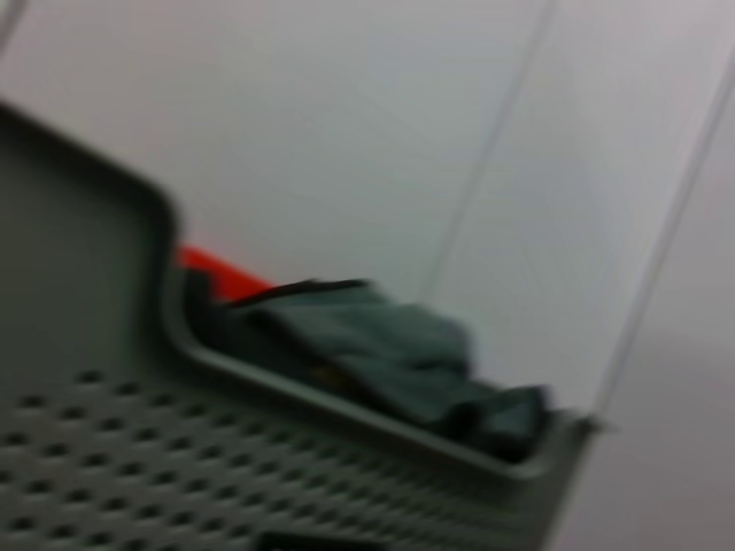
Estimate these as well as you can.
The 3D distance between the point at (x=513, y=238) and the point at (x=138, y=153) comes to 15 in.
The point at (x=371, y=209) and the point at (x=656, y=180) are 18 in apart.
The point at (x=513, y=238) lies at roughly 27 in from the camera.
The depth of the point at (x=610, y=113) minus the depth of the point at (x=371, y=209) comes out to 8 in.
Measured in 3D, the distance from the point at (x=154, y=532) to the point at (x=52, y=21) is 12 in.
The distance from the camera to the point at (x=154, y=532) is 8 in.
